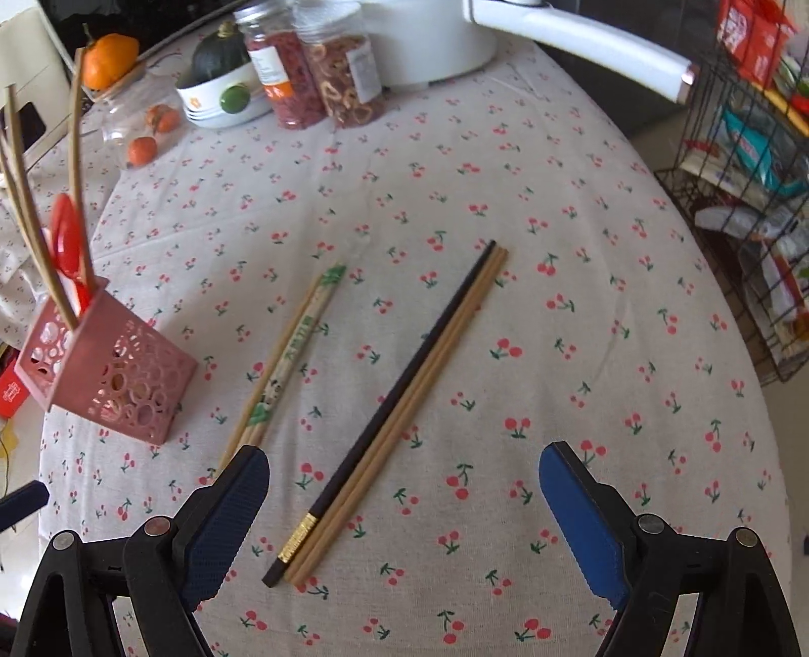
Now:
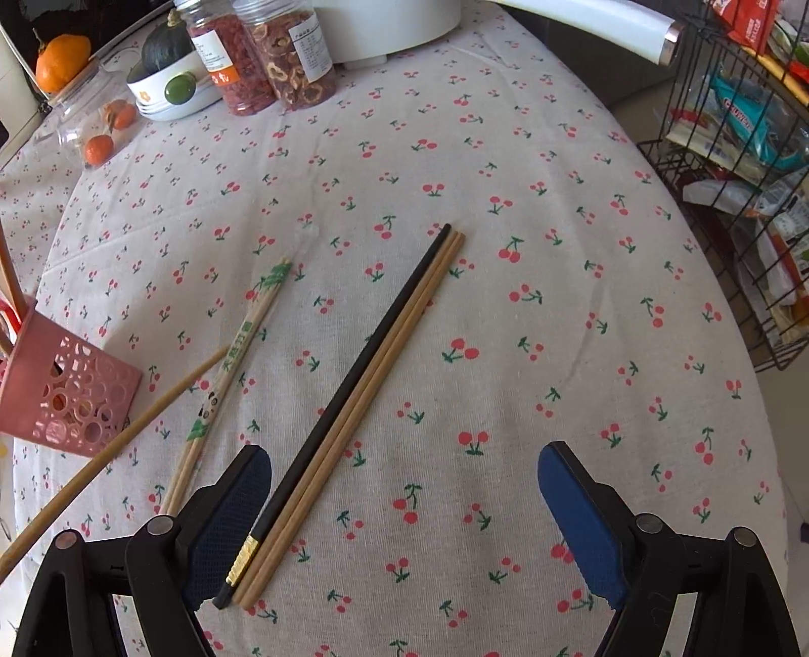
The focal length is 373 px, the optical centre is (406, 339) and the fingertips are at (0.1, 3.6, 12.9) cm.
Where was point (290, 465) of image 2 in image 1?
[351, 447]
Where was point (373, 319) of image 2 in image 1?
[429, 320]
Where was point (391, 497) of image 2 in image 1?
[444, 475]
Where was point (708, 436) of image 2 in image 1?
[716, 427]
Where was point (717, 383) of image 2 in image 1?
[723, 382]
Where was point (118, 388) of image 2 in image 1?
[174, 375]
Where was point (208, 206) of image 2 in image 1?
[264, 212]
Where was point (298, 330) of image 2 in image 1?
[359, 327]
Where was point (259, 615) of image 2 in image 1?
[309, 592]
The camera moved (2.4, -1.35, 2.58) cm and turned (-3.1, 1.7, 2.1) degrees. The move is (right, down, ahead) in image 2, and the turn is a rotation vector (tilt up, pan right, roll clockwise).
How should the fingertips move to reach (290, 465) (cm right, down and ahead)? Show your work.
Match in image 1: (351, 447)
Lens distortion: too large to triangulate
Estimated depth ≈ 17.2 cm
Right of the camera ≈ -5.7 cm
Down from the camera ≈ 6.3 cm
From the fingertips = (right, down, depth) - fingertips = (-5.7, 6.3, 17.2) - (0.1, 3.6, 12.9) = (-5.8, 2.7, 4.3) cm
Would the fingertips close on that exact spot? no
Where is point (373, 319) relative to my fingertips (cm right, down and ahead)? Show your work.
Match in image 1: (429, 320)
Lens distortion: small
Corrected for the turn = (429, 320) rotated by (3.1, -1.7, -2.1) degrees = (417, 299)
Shift in x = 417 - 373 = 44 px
Pixels from centre = 417 - 406 = 11 px
Depth = (focal length × move right - pixels from centre × move ahead) / shift = (373 × 2.4 - 11 × 2.58) / 44 = (895.2 - 28.38) / 44 = 866.82 / 44 = 19.7 cm
Right of the camera = (x - centre x) × depth / focal length = (373 - 406) × 19.7 / 373 = -1.7 cm
Down from the camera = (y - centre y) × depth / focal length = (319 - 339) × 19.7 / 373 = -1.1 cm
From the fingertips = (right, down, depth) - fingertips = (-1.7, -1.1, 19.7) - (0.1, 3.6, 12.9) = (-1.8, -4.7, 6.8) cm
Would the fingertips close on that exact spot? no
